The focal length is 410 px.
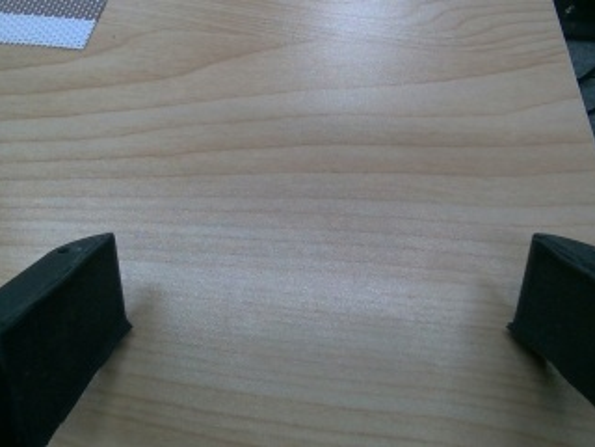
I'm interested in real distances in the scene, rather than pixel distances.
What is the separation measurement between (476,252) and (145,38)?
0.129 m

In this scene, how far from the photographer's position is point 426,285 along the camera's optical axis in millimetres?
103

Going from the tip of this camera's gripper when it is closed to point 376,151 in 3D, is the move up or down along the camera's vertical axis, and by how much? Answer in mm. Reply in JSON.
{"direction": "up", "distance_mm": 28}

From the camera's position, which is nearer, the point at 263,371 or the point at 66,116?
the point at 263,371

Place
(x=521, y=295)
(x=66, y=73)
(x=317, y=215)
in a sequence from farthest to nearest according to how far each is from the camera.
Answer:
(x=66, y=73)
(x=317, y=215)
(x=521, y=295)

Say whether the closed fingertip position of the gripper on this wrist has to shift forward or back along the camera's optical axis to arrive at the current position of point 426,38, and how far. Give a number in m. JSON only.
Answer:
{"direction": "forward", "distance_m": 0.032}

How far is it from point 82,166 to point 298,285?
0.237 ft

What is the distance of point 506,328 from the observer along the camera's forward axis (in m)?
0.099

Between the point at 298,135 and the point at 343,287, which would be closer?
the point at 343,287

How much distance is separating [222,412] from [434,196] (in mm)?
79

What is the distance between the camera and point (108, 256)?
0.252ft

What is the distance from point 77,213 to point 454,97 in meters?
0.120

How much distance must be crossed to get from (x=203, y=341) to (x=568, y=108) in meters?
0.132

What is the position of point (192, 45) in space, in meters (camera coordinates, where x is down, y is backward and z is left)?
(-0.062, -0.139, 0.037)

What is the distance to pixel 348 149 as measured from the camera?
0.399ft

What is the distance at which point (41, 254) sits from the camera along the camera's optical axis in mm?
104

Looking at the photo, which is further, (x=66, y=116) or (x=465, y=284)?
(x=66, y=116)

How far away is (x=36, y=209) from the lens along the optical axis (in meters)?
0.110

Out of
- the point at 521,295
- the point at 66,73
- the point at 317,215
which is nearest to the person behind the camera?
the point at 521,295

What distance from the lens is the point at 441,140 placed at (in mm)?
124

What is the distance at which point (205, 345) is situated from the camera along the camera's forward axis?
0.312 feet

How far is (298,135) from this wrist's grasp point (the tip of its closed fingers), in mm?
36

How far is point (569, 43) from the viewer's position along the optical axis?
1.174 meters

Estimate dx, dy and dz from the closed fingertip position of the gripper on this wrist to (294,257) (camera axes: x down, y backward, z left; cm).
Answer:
(0.3, 0.7, 0.6)

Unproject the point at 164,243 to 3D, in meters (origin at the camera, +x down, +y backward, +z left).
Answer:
(0.005, -0.106, 0.035)

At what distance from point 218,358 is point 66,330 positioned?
3.8cm

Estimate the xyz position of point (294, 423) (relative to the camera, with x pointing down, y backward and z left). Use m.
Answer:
(0.044, -0.088, 0.001)
